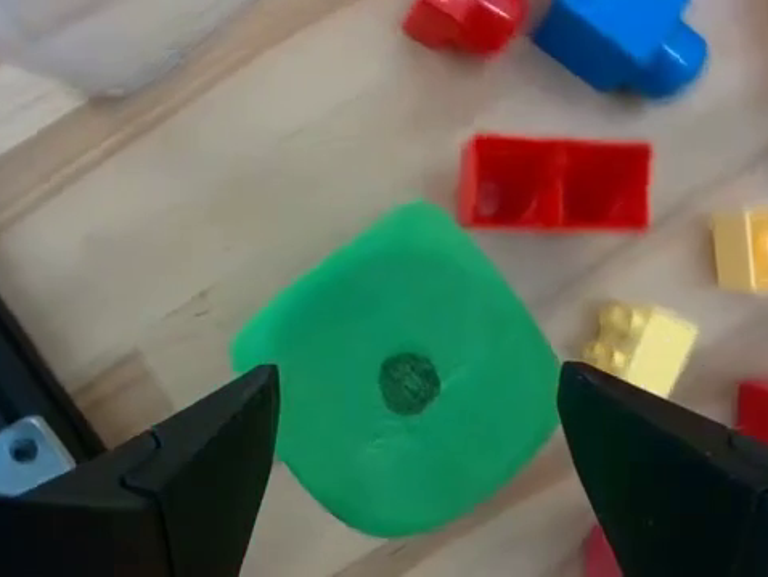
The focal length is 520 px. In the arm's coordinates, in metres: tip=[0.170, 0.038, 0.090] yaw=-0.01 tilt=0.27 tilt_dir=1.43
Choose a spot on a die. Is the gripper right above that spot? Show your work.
Die: at (404, 384)
Going straight down, the gripper lands at: (410, 356)
Error right in the picture ≈ -0.002 m
Error up in the picture ≈ -0.008 m
Picture right, in the arm's axes = (cos(yaw), sin(yaw)) = (cos(-0.01), sin(-0.01)) = (1.000, -0.010)
Picture up, in the arm's axes = (-sin(yaw), cos(yaw)) = (0.010, 1.000)
Move = error right × picture right + error up × picture up = -0.002 × (1.000, -0.010) + (-0.008) × (0.010, 1.000) = (-0.002, -0.008) m
Goal = tip + move = (0.170, 0.038) + (-0.002, -0.008) = (0.168, 0.030) m
Distance to move = √((-0.002)² + (-0.008)²) = 0.008 m
Lined up (within 0.02 m)? 0.008 < 0.02, so yes
